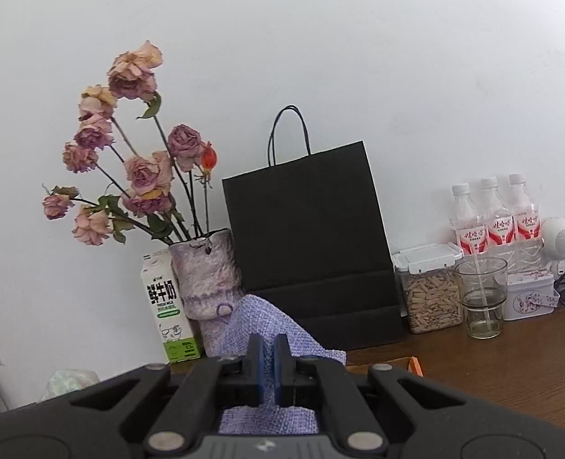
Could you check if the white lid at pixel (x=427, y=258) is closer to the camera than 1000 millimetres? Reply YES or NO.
YES
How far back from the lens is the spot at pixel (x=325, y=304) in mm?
549 millimetres
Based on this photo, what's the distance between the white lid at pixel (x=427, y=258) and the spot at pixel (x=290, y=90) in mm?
403 millimetres
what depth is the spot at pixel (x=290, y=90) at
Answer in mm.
629 millimetres
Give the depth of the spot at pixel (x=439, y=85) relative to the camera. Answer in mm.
558 millimetres
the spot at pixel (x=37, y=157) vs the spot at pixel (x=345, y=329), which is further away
The spot at pixel (x=37, y=157)
